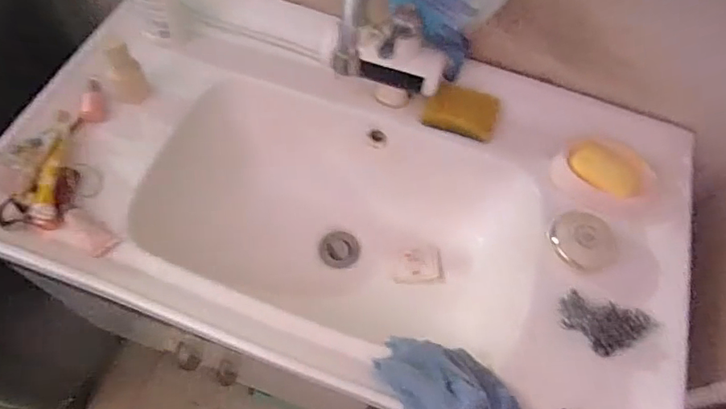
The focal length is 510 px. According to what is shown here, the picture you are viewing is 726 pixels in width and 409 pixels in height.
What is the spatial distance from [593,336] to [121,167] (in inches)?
22.28

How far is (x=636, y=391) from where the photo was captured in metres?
0.53

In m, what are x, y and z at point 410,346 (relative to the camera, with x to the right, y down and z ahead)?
(0.049, 0.146, 0.523)

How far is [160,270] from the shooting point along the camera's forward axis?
0.56 metres

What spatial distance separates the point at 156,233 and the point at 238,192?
0.386 feet

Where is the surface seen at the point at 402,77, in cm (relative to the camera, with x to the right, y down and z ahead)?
(5.2, -16.9, 67.9)

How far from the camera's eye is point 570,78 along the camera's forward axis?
650mm

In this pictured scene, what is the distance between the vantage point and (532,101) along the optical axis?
2.148 feet

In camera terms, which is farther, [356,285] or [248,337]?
[356,285]

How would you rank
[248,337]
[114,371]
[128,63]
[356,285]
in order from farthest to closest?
1. [114,371]
2. [356,285]
3. [128,63]
4. [248,337]

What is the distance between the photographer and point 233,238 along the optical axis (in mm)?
692

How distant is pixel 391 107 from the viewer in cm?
69.5

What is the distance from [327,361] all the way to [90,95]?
1.442ft

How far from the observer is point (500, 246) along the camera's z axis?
678 millimetres

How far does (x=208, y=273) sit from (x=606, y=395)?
0.49m

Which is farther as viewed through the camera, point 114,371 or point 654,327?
point 114,371

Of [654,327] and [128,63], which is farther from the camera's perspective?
[128,63]

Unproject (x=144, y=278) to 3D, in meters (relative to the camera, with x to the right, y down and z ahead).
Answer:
(-0.235, 0.079, 0.547)

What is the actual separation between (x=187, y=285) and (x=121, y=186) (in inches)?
5.86

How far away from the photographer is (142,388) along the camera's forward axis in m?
1.21

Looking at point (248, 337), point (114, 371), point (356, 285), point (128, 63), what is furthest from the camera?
point (114, 371)

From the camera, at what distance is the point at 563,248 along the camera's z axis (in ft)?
1.89

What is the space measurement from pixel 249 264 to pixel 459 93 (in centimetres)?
36.1
